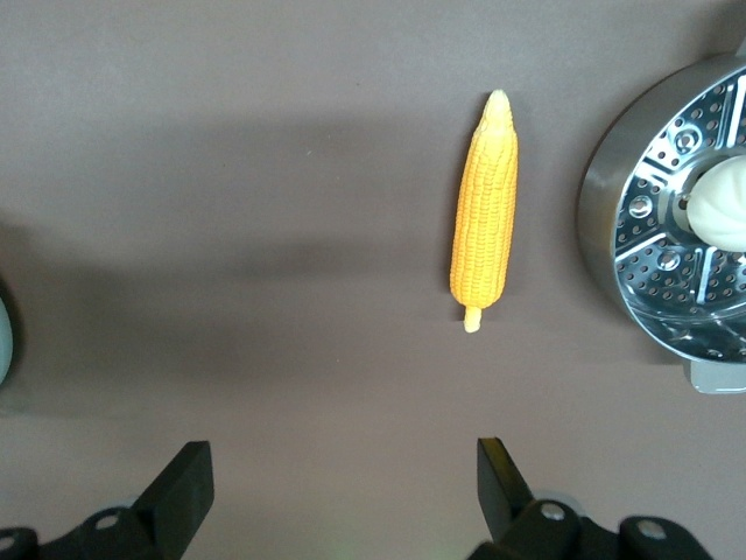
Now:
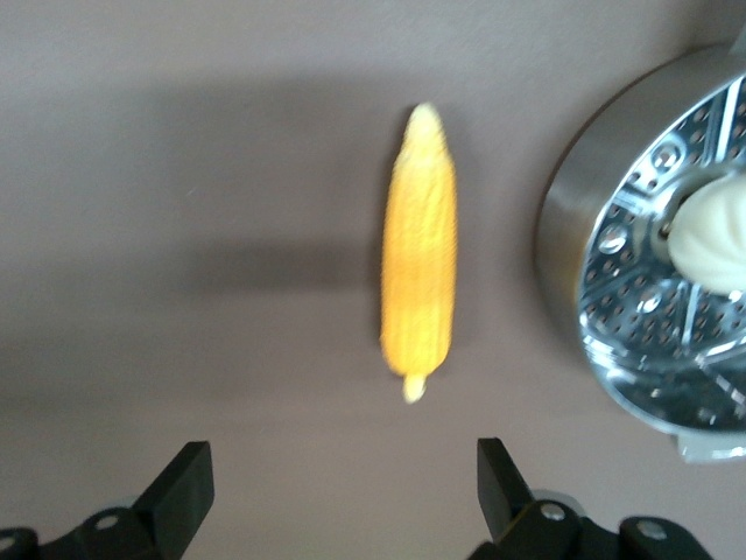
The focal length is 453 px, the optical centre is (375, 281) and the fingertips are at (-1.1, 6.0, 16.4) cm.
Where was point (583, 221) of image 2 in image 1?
[614, 188]
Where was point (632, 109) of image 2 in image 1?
[658, 98]
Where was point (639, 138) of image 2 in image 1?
[658, 121]
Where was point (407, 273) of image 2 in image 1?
[477, 220]
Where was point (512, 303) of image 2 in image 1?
[556, 260]
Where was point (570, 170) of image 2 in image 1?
[605, 150]
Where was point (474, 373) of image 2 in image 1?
[521, 318]
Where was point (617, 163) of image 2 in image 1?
[640, 142]
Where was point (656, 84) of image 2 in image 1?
[677, 80]
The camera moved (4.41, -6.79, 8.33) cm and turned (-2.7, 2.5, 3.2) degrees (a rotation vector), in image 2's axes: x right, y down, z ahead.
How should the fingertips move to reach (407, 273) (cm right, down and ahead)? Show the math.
In image 1: (477, 220)
Lens distortion: small
Without the rotation = (477, 220) rotated by (2.7, -2.5, -3.2) degrees = (453, 194)
Shift in y = 194 - 273 = -79 px
Pixels from centre = 194 - 281 = -87 px
Depth = (focal length * move down - pixels from centre * move ahead) / shift = (453 * (-6.79) - (-87) * 8.33) / (-79) = (-3075.87 - (-724.71)) / (-79) = -2351.16 / (-79) = 29.8 cm
Right of the camera = (x - centre x) * depth / focal length = (407 - 375) * 29.8 / 453 = 2.1 cm
Down from the camera = (y - centre y) * depth / focal length = (273 - 281) * 29.8 / 453 = -0.5 cm
From the fingertips = (right, down, depth) - fingertips = (2.1, -0.5, 29.8) - (-1.1, 6.0, 16.4) = (3.2, -6.5, 13.4) cm
Would closing now pinch that exact spot? no
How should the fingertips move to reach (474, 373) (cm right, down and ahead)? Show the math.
In image 1: (521, 318)
Lens distortion: small
Without the rotation = (521, 318) rotated by (2.7, -2.5, -3.2) degrees = (500, 289)
Shift in y = 289 - 373 = -84 px
Pixels from centre = 289 - 281 = 8 px
Depth = (focal length * move down - pixels from centre * move ahead) / shift = (453 * (-6.79) - 8 * 8.33) / (-84) = (-3075.87 - 66.64) / (-84) = -3142.51 / (-84) = 37.4 cm
Right of the camera = (x - centre x) * depth / focal length = (474 - 375) * 37.4 / 453 = 8.2 cm
Down from the camera = (y - centre y) * depth / focal length = (373 - 281) * 37.4 / 453 = 7.6 cm
From the fingertips = (right, down, depth) - fingertips = (8.2, 7.6, 37.4) - (-1.1, 6.0, 16.4) = (9.3, 1.6, 21.0) cm
Would closing now pinch that exact spot? no
